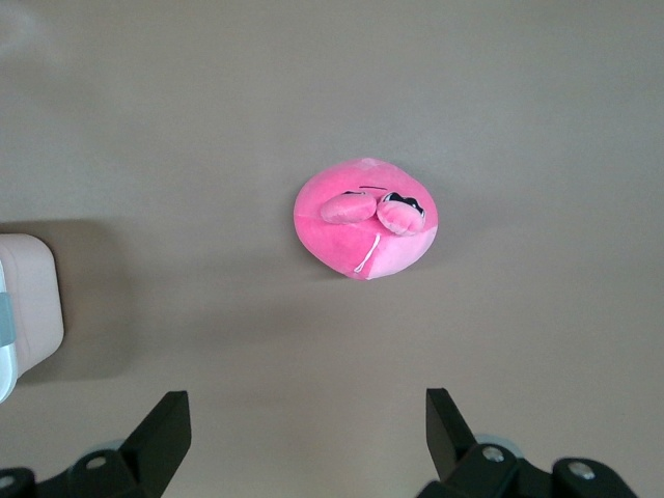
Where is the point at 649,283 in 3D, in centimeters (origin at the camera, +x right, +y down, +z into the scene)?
(49.2, 5.2, 62.0)

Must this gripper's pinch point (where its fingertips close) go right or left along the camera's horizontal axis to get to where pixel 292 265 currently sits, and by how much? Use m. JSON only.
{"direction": "left", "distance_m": 0.055}

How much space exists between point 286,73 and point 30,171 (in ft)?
1.36

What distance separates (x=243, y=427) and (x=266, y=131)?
47.5 cm

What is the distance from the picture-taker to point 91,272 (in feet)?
2.05

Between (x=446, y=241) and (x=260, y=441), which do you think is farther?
(x=260, y=441)

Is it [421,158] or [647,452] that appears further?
[647,452]

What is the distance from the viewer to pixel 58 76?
585 mm

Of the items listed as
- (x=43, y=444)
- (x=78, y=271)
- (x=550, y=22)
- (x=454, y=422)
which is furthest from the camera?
(x=43, y=444)

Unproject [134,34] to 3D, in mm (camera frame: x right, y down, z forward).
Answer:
(-290, -313, 577)

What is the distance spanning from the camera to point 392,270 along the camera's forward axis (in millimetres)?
511

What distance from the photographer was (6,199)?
1.996ft

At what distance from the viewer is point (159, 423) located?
12.4cm

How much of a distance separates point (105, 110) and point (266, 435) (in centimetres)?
56.5

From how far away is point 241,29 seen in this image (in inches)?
22.64

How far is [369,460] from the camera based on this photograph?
66.3 cm

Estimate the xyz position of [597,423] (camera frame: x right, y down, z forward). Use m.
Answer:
(0.430, 0.284, 0.651)

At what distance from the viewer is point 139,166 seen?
601 mm

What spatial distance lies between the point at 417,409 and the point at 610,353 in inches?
12.63

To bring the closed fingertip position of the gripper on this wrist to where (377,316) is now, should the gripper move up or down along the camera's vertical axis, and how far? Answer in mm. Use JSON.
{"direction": "down", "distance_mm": 44}

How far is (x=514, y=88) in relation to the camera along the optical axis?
583 millimetres

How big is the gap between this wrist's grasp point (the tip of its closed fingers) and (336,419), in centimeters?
53.6

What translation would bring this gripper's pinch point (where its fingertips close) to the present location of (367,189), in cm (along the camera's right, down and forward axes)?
(5.1, -13.4, 32.5)

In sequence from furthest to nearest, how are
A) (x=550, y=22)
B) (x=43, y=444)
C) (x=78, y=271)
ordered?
1. (x=43, y=444)
2. (x=78, y=271)
3. (x=550, y=22)

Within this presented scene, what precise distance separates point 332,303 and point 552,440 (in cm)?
43.1

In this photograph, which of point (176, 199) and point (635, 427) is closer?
point (176, 199)

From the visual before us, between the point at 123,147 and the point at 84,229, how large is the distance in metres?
0.14
